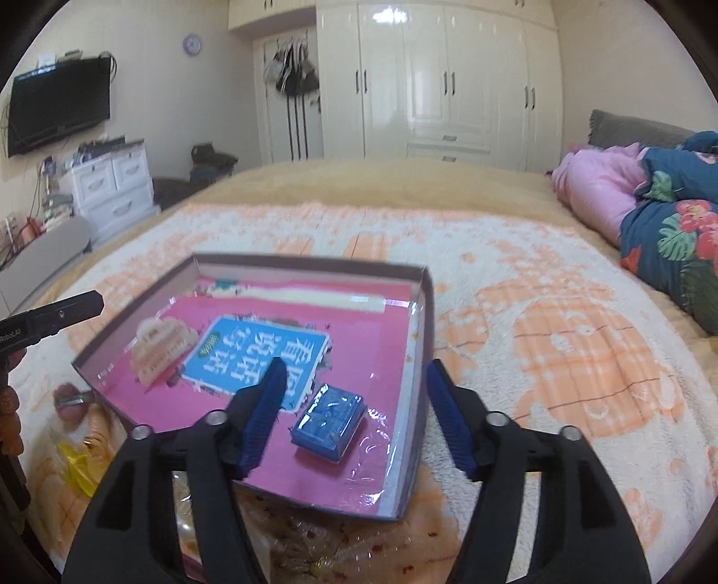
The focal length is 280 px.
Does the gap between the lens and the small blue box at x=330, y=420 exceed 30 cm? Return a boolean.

False

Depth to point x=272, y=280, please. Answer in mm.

Approximately 313 mm.

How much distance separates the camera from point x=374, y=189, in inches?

Approximately 28.1 in.

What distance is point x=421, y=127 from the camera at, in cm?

Approximately 213.2 cm.

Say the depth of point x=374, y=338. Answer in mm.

Approximately 238 mm.

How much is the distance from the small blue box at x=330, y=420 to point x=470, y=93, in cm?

Approximately 273.9 cm.

